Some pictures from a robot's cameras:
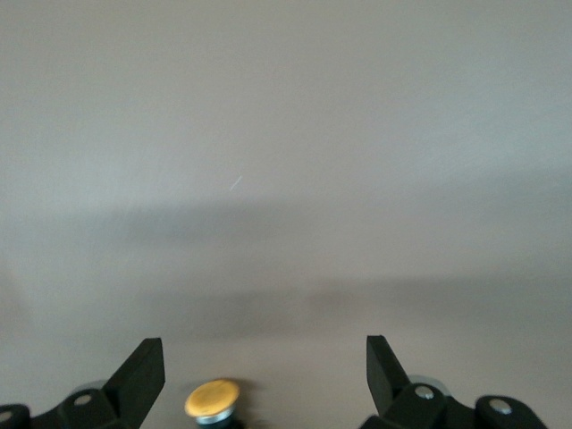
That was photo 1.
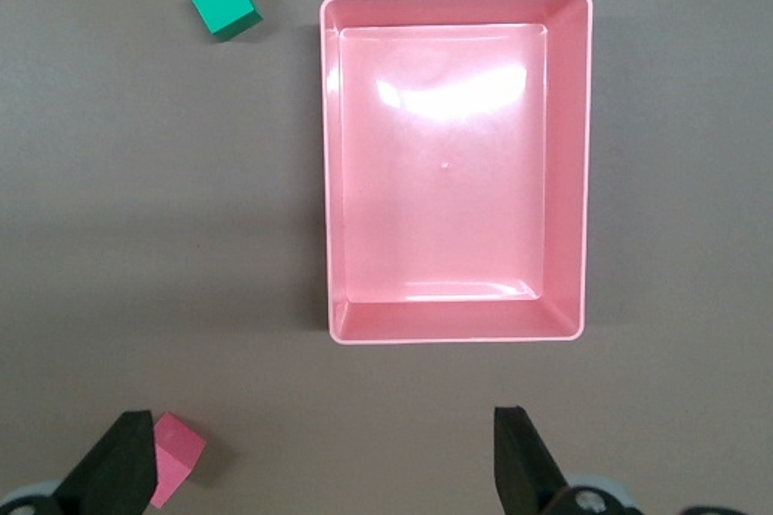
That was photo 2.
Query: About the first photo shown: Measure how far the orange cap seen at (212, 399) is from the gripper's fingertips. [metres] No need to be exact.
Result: 0.14
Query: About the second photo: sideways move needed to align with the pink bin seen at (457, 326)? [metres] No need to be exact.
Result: right by 0.11
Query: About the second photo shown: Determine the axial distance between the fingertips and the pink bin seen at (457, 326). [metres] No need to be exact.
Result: 0.41
